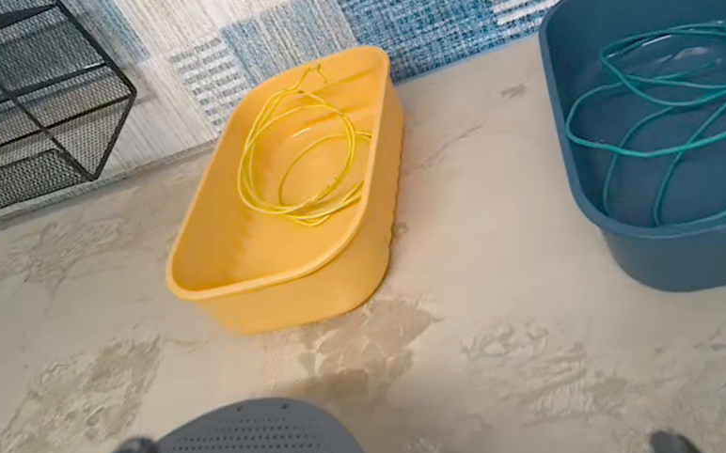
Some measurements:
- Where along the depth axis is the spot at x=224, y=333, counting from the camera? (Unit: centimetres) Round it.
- 51 centimetres
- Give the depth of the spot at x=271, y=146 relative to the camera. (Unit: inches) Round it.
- 24 inches
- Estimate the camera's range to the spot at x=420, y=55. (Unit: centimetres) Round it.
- 64 centimetres
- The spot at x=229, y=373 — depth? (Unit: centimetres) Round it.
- 48 centimetres
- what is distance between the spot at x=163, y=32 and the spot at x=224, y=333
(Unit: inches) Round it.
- 13 inches
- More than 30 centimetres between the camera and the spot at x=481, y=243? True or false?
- true
